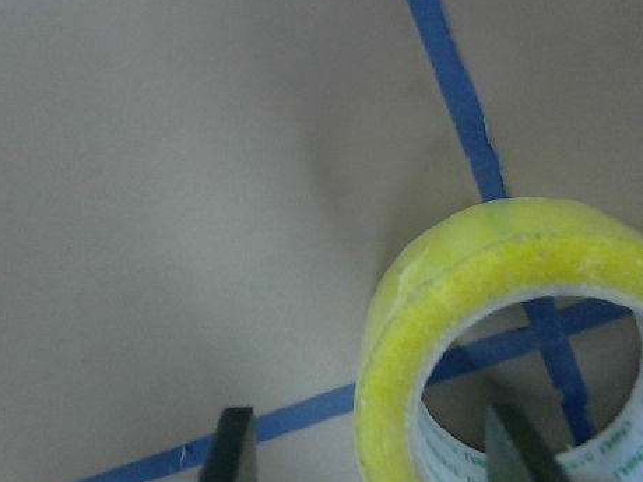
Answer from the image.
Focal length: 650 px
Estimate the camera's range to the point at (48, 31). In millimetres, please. The camera is separated from the point at (48, 31) by 215 mm.
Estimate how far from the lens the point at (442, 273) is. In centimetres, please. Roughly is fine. Looking through the camera, the point at (442, 273) is about 18 cm away.
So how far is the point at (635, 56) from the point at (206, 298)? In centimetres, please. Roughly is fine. The point at (206, 298) lies at a distance from the point at (635, 56) of about 16 cm.
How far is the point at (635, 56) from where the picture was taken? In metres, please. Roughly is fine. The distance from the camera to the point at (635, 56) is 0.20 m.
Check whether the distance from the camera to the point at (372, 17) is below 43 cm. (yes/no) yes
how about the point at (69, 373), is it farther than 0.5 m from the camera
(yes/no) no
